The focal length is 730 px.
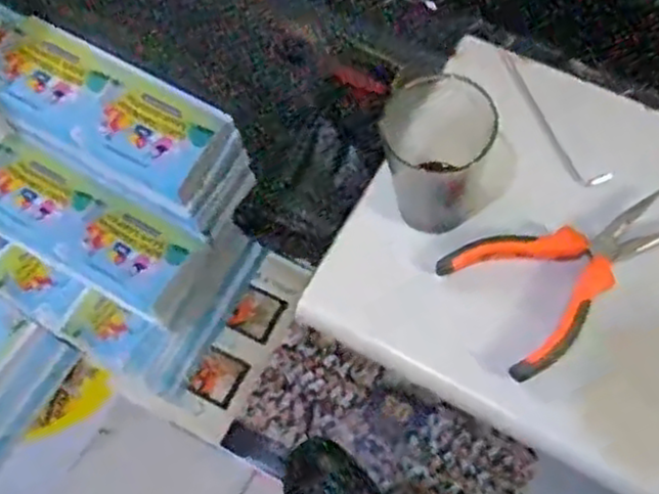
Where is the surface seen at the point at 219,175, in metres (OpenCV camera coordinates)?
(-0.140, -0.091, 0.929)

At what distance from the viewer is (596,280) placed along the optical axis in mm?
448

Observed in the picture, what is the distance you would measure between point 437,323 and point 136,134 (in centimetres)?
53.5

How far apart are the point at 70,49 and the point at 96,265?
27.1 centimetres

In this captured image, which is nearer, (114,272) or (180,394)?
(114,272)

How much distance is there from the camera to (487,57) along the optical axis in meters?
0.54

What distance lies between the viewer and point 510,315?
1.517 feet

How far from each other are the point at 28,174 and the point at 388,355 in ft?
2.30

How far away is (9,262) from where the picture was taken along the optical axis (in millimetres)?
1034

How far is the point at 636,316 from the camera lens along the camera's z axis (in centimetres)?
46.5

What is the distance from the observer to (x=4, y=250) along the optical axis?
1036 mm

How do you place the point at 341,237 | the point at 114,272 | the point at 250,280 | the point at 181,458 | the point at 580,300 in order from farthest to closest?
1. the point at 250,280
2. the point at 181,458
3. the point at 114,272
4. the point at 341,237
5. the point at 580,300

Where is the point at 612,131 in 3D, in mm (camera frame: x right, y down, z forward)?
(197, -80, 509)

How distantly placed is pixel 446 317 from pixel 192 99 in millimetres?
537

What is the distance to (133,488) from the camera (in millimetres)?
1098

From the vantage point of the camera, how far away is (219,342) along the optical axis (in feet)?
3.88

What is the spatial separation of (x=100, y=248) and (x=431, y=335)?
1.939 feet

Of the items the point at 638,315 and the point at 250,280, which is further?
the point at 250,280

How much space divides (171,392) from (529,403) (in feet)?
2.56

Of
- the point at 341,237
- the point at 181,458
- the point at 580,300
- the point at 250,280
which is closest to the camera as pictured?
the point at 580,300

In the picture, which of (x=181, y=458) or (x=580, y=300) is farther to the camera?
(x=181, y=458)

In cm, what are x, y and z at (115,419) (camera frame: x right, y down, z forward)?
(-33.3, 26.9, 112.3)

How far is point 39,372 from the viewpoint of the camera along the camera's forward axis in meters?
1.14
